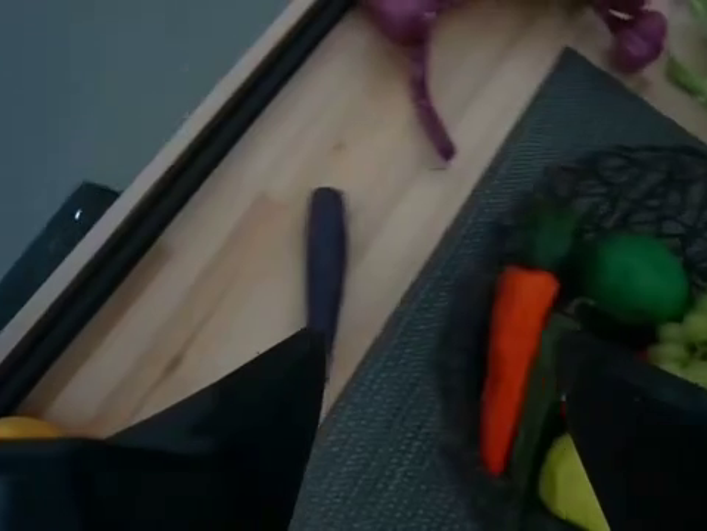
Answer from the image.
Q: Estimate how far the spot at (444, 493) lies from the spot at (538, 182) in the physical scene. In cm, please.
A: Approximately 25.8 centimeters.
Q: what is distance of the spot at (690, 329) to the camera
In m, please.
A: Estimated at 0.298 meters.
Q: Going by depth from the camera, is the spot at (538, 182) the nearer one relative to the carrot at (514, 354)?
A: no
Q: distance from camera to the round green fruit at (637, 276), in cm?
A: The round green fruit at (637, 276) sits about 31.3 centimeters away.
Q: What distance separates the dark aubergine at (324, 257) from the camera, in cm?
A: Approximately 34.2 centimeters.
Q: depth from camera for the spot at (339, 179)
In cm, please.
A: Depth: 38.4 centimeters.
